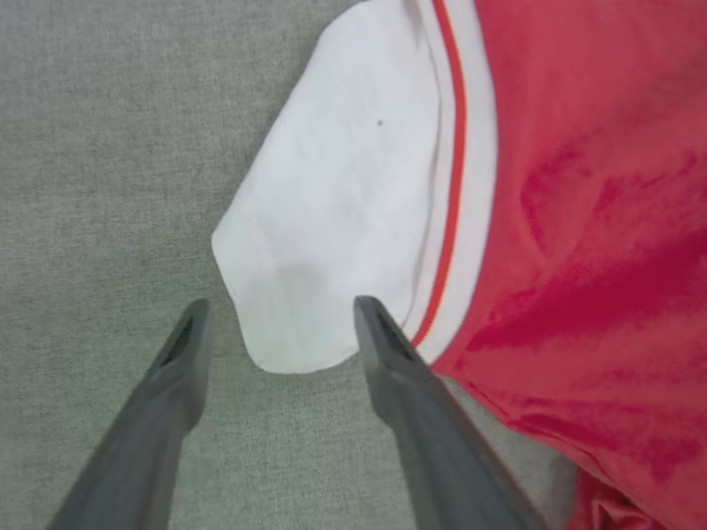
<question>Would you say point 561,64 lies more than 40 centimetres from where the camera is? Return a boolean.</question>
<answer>false</answer>
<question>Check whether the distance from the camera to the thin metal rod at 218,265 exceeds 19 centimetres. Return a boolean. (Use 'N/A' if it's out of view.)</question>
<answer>N/A</answer>
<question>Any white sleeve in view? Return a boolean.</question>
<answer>true</answer>
